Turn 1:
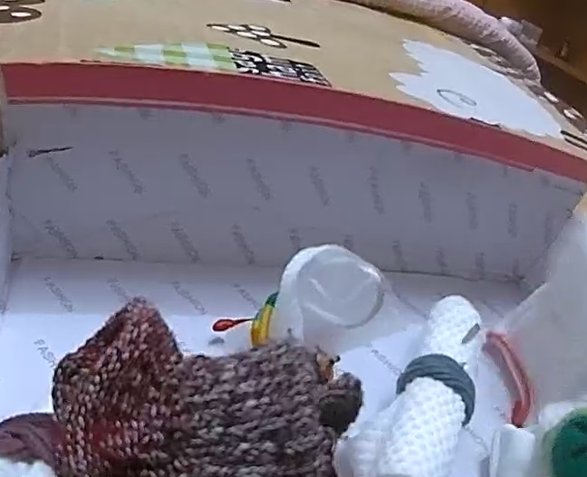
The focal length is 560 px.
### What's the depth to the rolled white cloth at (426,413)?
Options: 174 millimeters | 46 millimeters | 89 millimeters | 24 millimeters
174 millimeters

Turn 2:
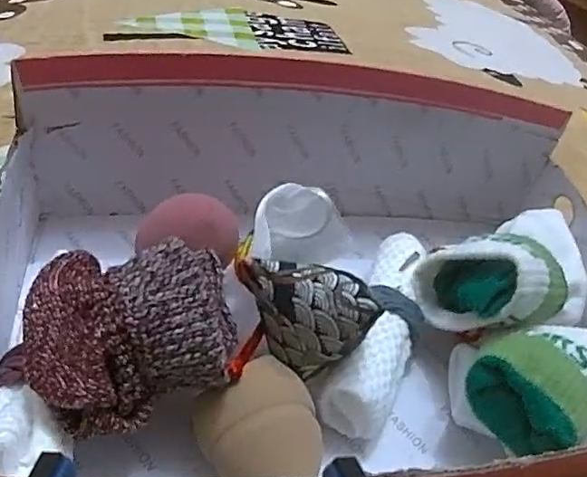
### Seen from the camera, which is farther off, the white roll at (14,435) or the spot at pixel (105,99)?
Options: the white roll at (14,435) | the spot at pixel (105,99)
the spot at pixel (105,99)

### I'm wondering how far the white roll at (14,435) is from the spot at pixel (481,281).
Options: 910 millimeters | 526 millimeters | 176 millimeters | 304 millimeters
176 millimeters

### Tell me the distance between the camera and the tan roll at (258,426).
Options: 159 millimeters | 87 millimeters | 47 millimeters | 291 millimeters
159 millimeters

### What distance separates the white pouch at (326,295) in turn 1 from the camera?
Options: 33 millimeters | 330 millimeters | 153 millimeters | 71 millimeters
153 millimeters

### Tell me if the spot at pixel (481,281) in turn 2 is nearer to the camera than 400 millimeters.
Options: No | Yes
Yes

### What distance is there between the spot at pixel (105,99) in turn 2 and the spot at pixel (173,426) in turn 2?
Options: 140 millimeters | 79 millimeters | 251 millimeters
140 millimeters

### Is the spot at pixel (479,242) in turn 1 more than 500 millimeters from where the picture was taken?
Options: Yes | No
No

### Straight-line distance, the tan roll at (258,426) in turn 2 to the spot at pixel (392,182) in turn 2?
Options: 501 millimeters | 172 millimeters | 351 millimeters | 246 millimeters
172 millimeters

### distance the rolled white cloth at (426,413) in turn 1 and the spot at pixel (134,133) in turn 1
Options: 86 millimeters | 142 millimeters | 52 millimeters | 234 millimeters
142 millimeters

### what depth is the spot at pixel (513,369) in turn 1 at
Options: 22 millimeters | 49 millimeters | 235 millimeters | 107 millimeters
235 millimeters

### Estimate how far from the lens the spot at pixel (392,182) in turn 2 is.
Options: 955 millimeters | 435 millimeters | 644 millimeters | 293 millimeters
293 millimeters

